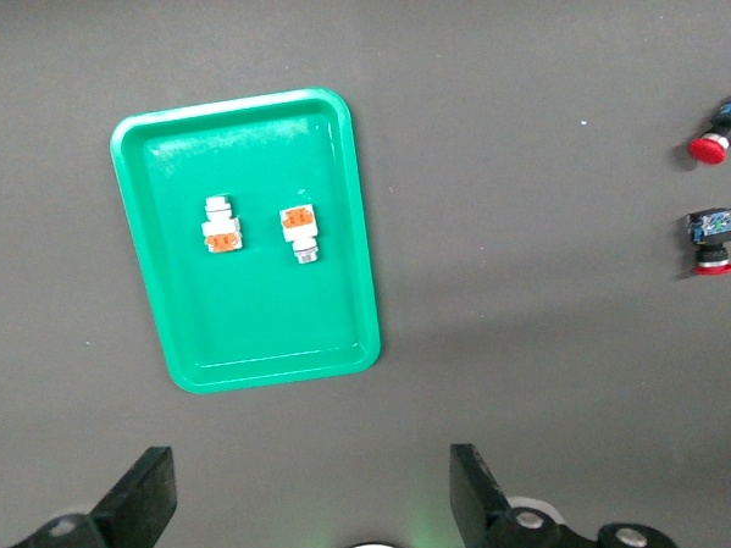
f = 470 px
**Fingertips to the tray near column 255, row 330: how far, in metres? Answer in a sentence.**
The separation between the fingertips and the tray near column 255, row 330 measures 0.447 m.

